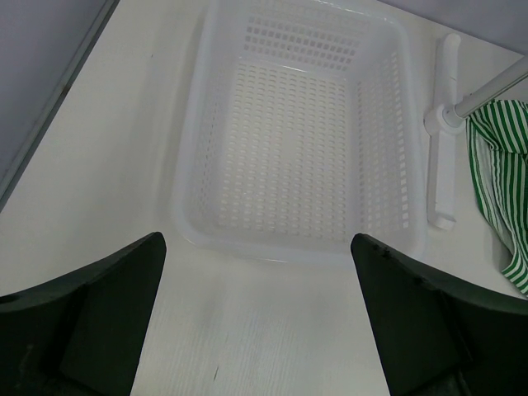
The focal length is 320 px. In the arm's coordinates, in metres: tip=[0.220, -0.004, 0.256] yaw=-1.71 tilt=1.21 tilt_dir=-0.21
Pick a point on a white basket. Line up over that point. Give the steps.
White basket: at (299, 154)
Spot straight below the gripper: (222, 286)
Error right in the picture ≈ 0.098 m
Error up in the picture ≈ 0.182 m
Picture right, in the arm's axes = (cos(yaw), sin(yaw)) = (cos(-1.71), sin(-1.71)) = (-0.139, -0.990)
Picture up, in the arm's axes = (-sin(yaw), cos(yaw)) = (0.990, -0.139)
Move = error right × picture right + error up × picture up = 0.098 × (-0.139, -0.990) + 0.182 × (0.990, -0.139) = (0.167, -0.122) m
New position = tip + move = (0.220, -0.004) + (0.167, -0.122) = (0.387, -0.126) m
Length of the move = √(0.167² + (-0.122)²) = 0.207 m
Lined up before moving (within 0.02 m)? 0.207 ≥ 0.02, so no
